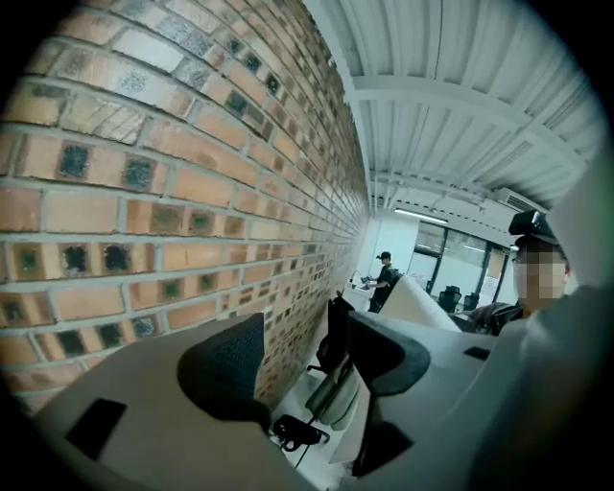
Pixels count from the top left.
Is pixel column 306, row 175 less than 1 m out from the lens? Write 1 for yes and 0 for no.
1
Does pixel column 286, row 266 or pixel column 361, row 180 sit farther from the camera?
Pixel column 361, row 180.
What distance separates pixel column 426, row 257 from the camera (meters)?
3.33 m.
